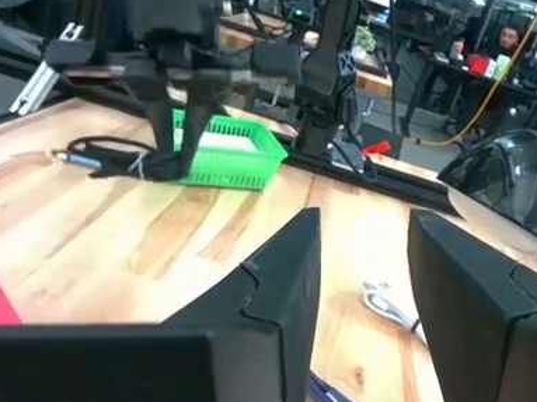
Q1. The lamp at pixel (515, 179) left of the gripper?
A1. no

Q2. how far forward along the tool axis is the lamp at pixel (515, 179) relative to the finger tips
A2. 229mm

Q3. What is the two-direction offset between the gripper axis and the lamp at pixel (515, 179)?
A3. 133mm right, 88mm down

